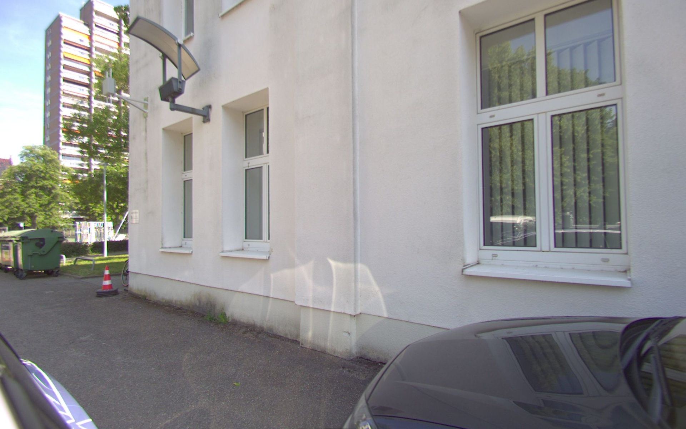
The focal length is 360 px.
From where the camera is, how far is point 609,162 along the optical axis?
3.18 metres

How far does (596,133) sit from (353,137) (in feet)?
7.44

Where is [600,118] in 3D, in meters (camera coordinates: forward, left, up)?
(3.28, -2.41, 0.85)

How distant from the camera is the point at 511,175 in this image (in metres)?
3.66

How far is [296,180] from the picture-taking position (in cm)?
441

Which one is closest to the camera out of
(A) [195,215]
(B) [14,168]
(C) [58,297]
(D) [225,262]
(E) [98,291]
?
(D) [225,262]

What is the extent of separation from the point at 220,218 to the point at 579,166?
4616 mm

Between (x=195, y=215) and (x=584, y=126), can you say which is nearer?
(x=584, y=126)

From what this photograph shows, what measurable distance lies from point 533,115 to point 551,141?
0.28 meters

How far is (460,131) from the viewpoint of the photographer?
3.15 meters

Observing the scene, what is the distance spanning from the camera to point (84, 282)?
9.99m

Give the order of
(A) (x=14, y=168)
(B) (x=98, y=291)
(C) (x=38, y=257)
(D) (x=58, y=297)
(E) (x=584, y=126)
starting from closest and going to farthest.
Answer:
(E) (x=584, y=126)
(D) (x=58, y=297)
(B) (x=98, y=291)
(C) (x=38, y=257)
(A) (x=14, y=168)

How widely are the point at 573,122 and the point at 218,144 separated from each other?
4.64m

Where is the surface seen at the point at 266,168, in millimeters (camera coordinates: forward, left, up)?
(5408, 1077, 654)

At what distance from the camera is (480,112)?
3.39m

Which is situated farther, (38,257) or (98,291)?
(38,257)

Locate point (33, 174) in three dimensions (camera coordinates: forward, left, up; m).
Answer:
(45.78, 39.10, 4.82)

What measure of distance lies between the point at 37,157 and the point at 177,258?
5592 cm

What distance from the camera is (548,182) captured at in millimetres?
3490

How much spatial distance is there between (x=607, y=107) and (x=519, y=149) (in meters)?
0.86

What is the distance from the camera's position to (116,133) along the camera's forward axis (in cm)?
1820

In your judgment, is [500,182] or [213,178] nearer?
[500,182]

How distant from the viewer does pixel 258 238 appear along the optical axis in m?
6.13
